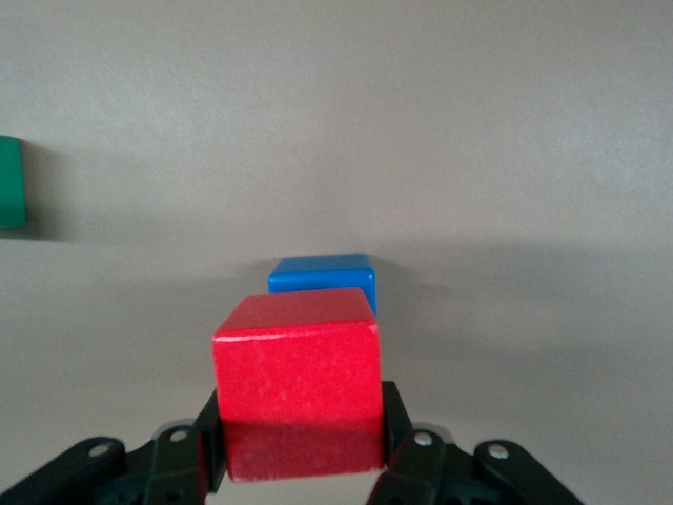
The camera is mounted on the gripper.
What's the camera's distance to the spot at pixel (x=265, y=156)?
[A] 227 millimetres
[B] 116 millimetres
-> A
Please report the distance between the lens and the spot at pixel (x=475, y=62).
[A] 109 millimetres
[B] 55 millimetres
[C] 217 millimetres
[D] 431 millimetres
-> C
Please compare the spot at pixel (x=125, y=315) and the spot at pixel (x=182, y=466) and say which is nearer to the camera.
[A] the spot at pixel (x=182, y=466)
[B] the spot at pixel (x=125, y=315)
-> A
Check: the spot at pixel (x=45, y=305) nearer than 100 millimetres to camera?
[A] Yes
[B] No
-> B
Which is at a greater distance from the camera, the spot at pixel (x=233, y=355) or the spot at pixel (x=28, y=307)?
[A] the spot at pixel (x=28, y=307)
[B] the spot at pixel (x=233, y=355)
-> A
